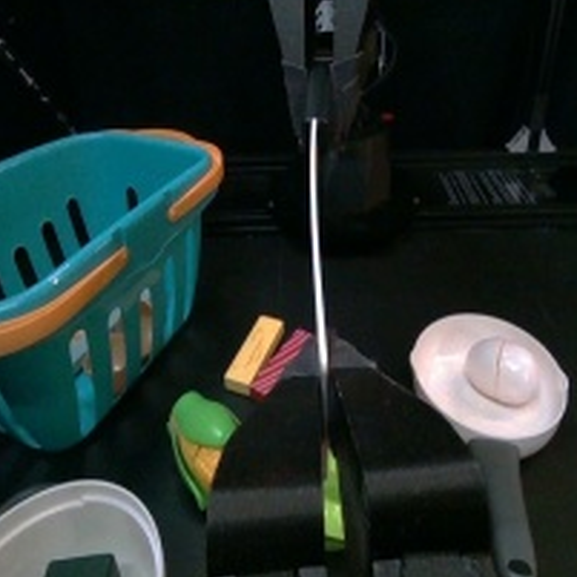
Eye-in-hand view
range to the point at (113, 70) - 71.2 cm
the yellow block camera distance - 39.6 cm
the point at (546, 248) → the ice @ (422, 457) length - no ice in view
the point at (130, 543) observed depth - 26.1 cm
